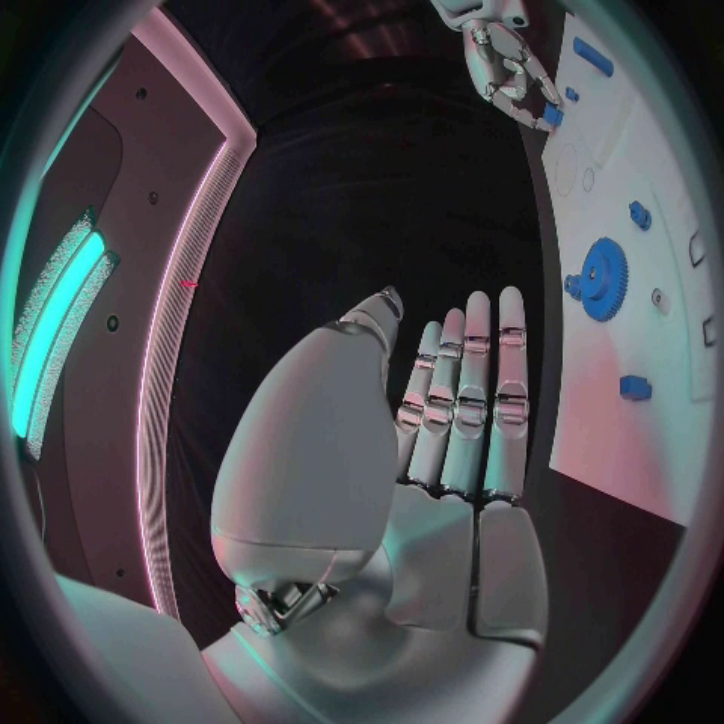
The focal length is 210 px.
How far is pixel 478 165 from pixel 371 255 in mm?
525

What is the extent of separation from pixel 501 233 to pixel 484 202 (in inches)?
4.41

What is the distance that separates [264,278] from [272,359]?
0.30m

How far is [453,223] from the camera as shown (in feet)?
1.90

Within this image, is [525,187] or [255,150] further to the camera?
[255,150]

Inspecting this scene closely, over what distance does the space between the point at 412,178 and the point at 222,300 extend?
3.240 feet

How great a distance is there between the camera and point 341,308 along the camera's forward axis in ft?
2.18

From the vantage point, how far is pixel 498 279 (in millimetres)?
514

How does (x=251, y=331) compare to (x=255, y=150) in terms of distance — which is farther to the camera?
(x=255, y=150)

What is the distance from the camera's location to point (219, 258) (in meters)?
0.95

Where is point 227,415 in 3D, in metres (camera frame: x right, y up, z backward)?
(-0.624, -0.191, -0.790)

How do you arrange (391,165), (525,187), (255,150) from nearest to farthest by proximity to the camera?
(525,187) < (391,165) < (255,150)

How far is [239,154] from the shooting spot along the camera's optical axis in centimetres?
100.1

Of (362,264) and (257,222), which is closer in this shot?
(362,264)

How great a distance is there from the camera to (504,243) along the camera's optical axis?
517 millimetres

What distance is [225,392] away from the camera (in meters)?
0.81

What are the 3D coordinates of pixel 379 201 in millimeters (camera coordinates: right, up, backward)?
(51, 480, -675)

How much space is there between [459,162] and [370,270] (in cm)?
51.5

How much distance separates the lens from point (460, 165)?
0.59 m

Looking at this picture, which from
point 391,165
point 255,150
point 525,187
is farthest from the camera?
point 255,150

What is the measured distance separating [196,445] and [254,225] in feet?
3.22

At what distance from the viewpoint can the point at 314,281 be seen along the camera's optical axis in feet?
2.33

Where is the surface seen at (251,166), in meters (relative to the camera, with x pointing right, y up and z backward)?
(-0.775, 1.062, -1.016)
